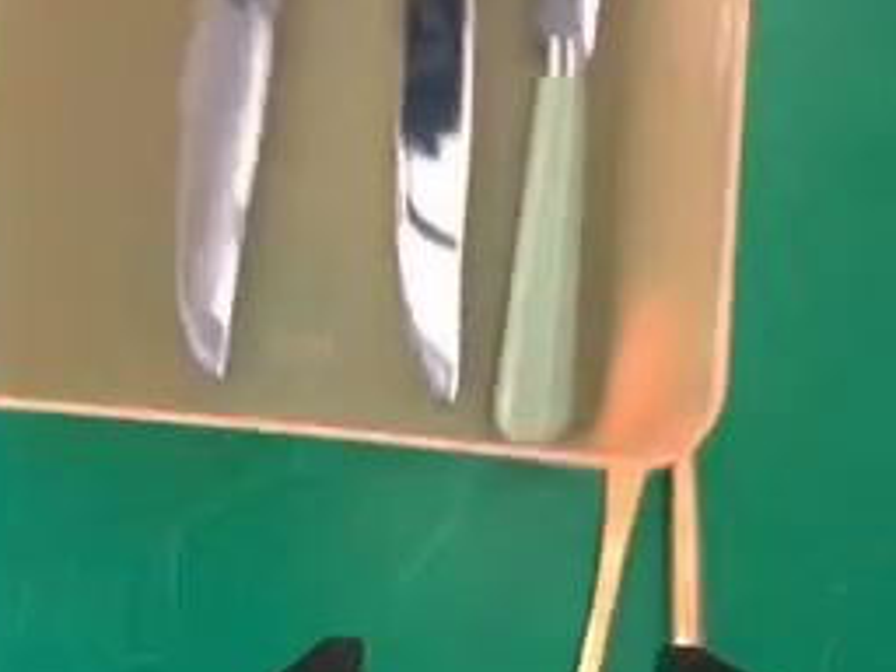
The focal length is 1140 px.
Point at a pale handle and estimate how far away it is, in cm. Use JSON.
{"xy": [533, 393], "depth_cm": 29.8}
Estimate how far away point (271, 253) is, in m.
0.294
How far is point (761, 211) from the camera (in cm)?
30.9
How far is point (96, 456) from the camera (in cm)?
28.7
